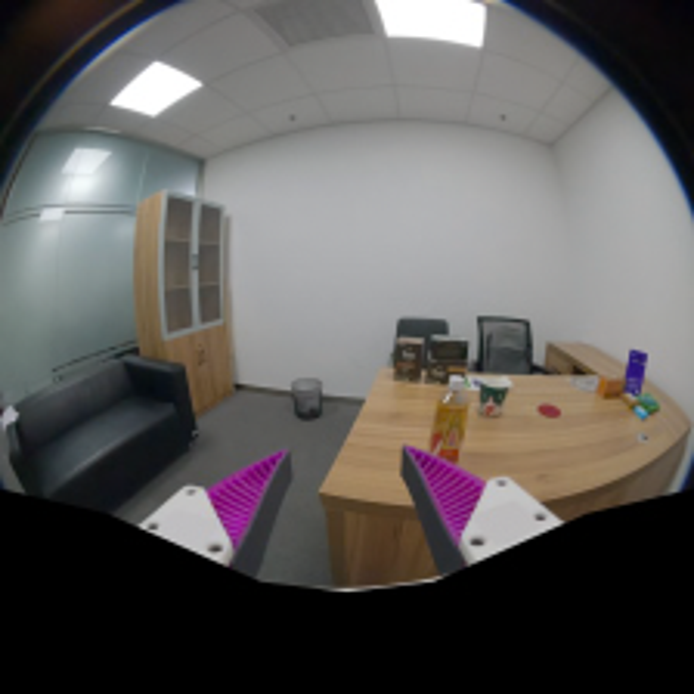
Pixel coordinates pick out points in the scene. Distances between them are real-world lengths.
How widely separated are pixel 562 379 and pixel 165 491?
2.123m

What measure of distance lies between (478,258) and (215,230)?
87.62 inches

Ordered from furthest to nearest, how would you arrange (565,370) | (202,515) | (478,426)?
(565,370) > (478,426) > (202,515)

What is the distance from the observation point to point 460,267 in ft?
6.279

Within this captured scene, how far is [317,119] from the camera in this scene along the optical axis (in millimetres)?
1690

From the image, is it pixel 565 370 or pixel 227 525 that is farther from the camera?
pixel 565 370

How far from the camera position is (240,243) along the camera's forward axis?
7.406 feet

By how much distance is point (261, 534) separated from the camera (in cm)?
8.2

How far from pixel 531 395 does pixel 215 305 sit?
238.7 cm

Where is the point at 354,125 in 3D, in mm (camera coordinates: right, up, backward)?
(53, 1926, -1771)

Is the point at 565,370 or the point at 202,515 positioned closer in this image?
the point at 202,515

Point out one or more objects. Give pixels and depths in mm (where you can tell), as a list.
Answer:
- bottle (453,419): 478 mm
- small waste bin (305,398): 2092 mm
- black sofa (94,435)
- wooden cabinet (187,295): 1818 mm
- desk (559,466): 406 mm
- purple box (633,373)

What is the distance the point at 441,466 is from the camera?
0.116 metres

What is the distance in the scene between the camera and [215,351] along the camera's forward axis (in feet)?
7.368

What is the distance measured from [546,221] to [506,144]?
2.542 feet

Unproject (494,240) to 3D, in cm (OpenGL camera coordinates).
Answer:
(114.3, 82.9, -178.9)

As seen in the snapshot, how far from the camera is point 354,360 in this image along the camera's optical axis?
2284mm

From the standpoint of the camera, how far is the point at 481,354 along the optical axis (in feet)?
5.317
